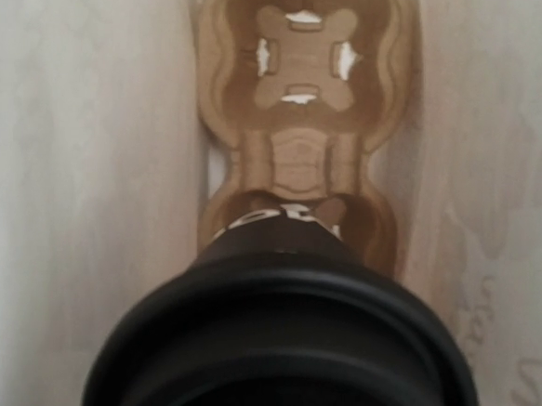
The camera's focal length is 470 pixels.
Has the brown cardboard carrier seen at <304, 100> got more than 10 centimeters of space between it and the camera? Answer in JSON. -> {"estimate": true}
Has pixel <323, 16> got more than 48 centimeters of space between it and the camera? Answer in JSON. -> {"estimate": false}
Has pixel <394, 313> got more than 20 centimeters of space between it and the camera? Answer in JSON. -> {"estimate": false}
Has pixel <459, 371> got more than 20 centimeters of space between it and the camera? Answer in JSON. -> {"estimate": false}
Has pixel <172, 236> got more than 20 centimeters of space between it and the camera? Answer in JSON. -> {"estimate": true}
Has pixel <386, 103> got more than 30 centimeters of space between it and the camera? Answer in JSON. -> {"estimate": false}
